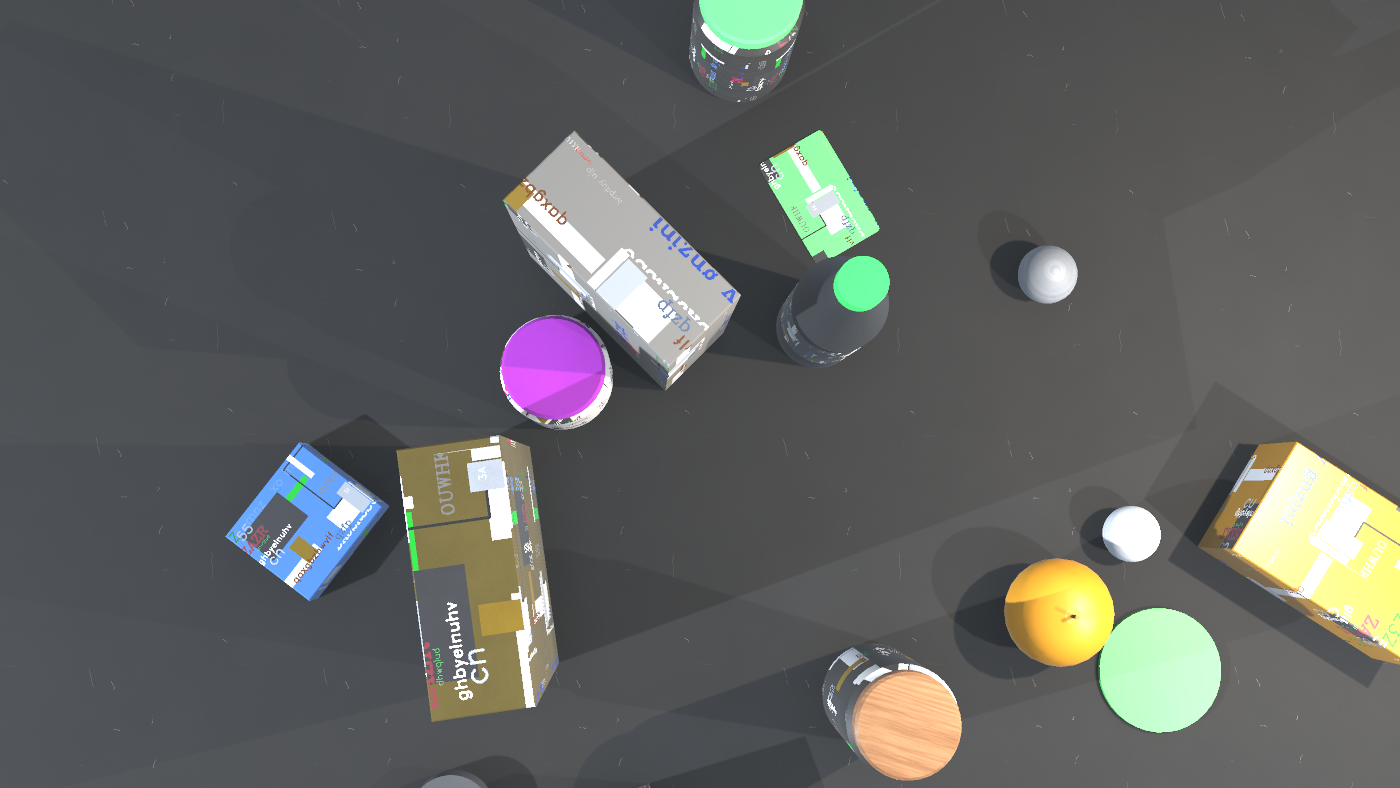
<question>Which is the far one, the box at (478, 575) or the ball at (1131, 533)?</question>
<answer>the ball</answer>
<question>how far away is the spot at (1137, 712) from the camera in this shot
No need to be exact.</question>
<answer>106 cm</answer>
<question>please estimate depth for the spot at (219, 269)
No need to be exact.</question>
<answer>106 cm</answer>
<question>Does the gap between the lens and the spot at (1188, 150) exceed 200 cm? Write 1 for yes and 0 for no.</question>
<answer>0</answer>
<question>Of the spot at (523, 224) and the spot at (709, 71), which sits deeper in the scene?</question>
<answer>the spot at (709, 71)</answer>
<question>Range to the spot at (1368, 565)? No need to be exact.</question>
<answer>101 cm</answer>
